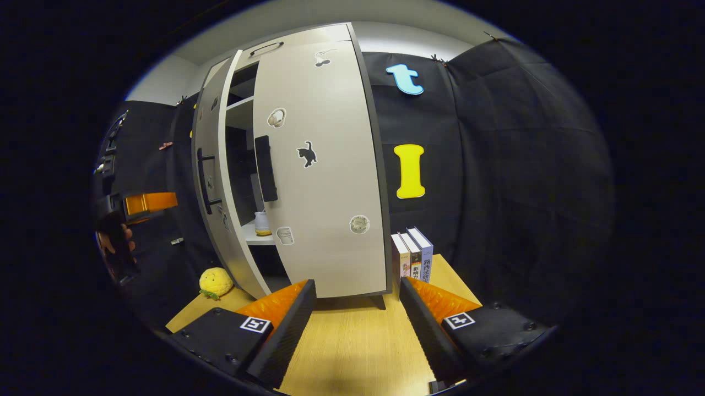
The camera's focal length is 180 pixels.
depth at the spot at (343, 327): 16.0in
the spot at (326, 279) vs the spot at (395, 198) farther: the spot at (395, 198)
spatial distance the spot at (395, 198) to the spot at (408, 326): 24.7in
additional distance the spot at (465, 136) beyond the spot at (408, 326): 15.5in
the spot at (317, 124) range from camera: 12.6in
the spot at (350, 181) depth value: 13.9in
